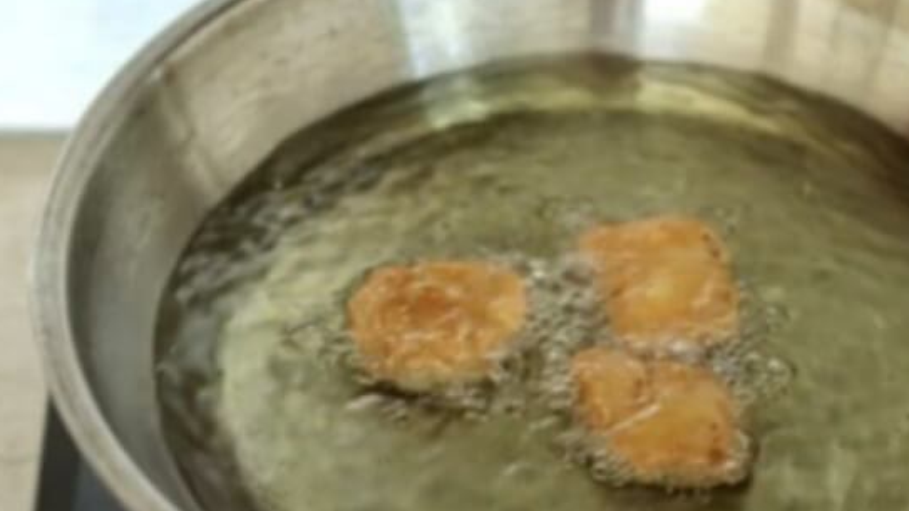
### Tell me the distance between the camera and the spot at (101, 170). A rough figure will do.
69 cm

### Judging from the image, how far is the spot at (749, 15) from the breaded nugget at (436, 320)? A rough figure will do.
13 cm

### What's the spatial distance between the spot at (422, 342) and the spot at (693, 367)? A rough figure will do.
7 cm

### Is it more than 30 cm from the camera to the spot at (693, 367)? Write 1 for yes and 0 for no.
1

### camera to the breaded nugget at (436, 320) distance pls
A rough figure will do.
71 cm

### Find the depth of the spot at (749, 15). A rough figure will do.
76 cm

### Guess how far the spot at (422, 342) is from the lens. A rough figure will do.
70 cm

